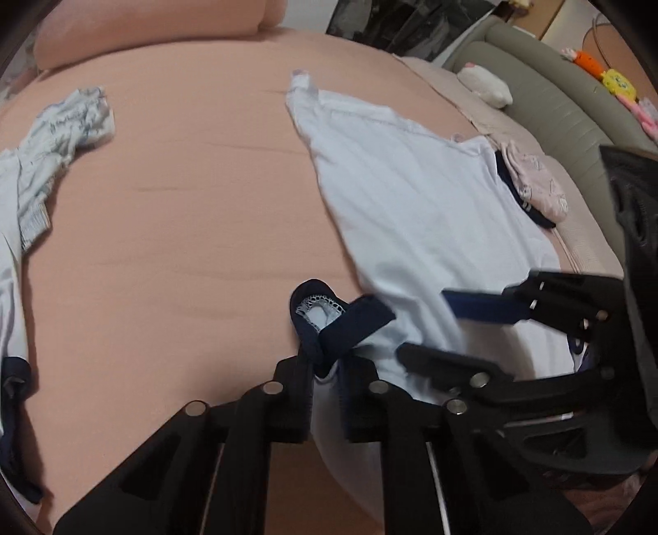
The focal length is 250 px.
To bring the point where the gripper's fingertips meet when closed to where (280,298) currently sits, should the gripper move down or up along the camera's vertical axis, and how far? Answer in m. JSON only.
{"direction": "up", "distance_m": 0.022}

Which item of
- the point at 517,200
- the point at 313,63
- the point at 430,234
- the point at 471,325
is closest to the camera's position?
the point at 471,325

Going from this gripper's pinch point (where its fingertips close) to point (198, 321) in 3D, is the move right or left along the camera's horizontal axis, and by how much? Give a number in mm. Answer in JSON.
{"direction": "left", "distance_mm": 60}

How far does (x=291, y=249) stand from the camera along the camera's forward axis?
145 mm

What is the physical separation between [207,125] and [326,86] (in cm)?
22.6

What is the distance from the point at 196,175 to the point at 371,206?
0.422ft

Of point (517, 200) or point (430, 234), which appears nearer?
point (430, 234)

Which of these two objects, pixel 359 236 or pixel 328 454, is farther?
pixel 359 236

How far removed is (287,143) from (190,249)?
130 mm

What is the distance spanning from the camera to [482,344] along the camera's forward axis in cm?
14.2

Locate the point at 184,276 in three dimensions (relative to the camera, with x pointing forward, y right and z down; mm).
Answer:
(117, -72, 2)

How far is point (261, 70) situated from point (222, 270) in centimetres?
36.1

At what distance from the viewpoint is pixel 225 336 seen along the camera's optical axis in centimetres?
10.9

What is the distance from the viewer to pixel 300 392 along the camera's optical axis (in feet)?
0.264

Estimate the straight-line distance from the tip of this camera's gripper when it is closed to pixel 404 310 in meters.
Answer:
0.048

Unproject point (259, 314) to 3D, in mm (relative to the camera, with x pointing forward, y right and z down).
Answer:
(120, -32, 20)

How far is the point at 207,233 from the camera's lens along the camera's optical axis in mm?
133

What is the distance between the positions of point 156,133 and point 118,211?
0.099 metres

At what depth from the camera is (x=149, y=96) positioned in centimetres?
19.2

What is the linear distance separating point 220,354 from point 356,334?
6.2 cm

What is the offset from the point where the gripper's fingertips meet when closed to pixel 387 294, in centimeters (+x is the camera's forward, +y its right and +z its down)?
(0.5, 3.5, -2.3)

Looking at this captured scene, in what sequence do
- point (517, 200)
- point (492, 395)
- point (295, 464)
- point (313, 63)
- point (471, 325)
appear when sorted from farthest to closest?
point (313, 63) > point (517, 200) > point (471, 325) > point (295, 464) > point (492, 395)

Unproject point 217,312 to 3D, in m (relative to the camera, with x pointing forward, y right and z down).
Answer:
(0.114, -0.052, 0.019)

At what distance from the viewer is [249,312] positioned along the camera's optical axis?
0.119m

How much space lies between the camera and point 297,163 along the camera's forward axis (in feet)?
0.613

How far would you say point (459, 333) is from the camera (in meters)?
0.133

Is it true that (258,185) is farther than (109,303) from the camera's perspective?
Yes
